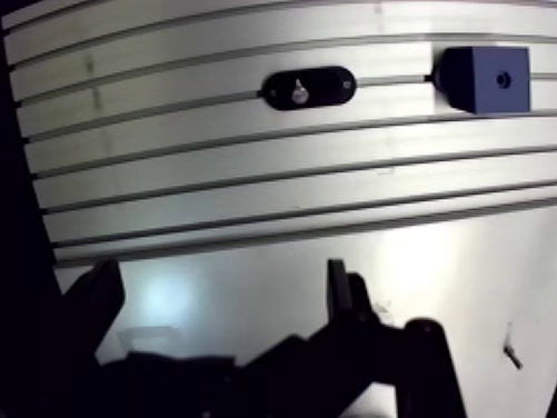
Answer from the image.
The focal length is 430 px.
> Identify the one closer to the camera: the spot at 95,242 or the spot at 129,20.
the spot at 129,20
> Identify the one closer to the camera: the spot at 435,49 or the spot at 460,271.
the spot at 435,49
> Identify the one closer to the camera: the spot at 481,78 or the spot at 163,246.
the spot at 481,78
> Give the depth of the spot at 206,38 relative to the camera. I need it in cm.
45.3 cm
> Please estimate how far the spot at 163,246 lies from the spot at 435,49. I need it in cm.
41.7 cm
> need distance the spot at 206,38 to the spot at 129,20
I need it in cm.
9.7 cm
